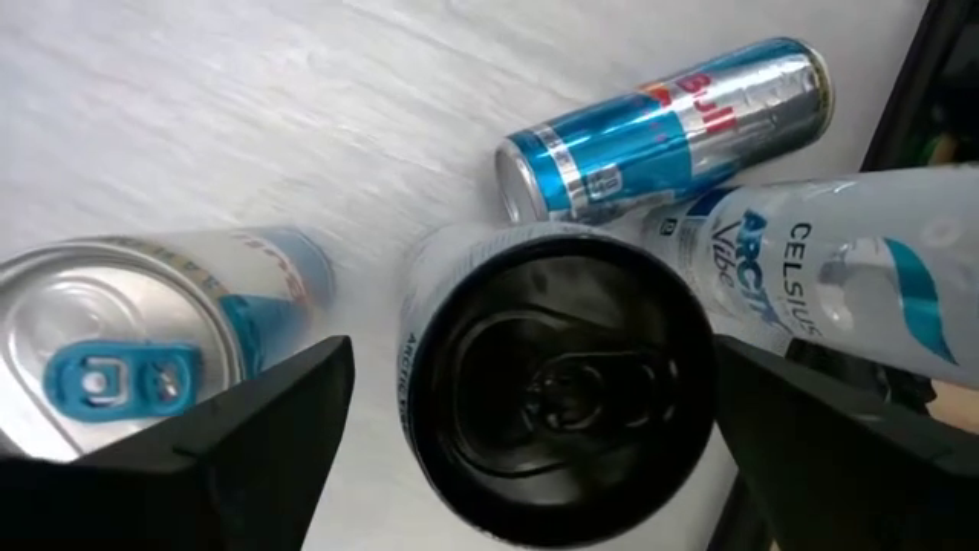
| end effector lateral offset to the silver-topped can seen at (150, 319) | Left 7.6 centimetres |
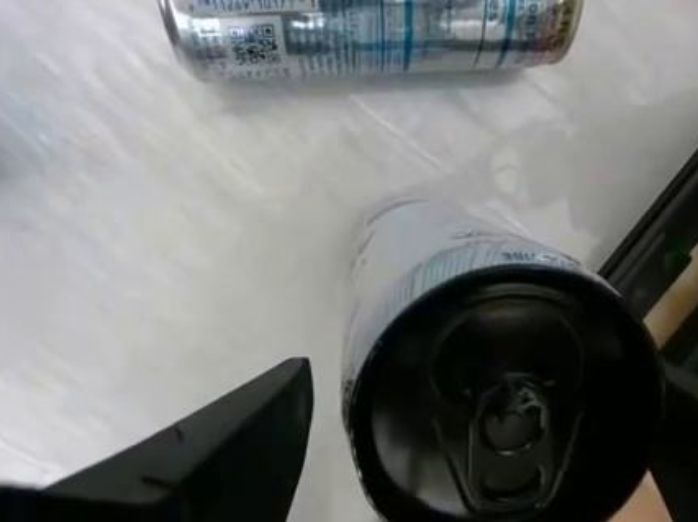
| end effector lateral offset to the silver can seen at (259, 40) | Left 6.5 centimetres |
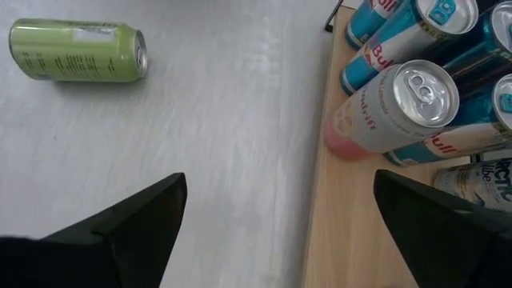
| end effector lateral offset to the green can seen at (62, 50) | Left 21.0 centimetres |
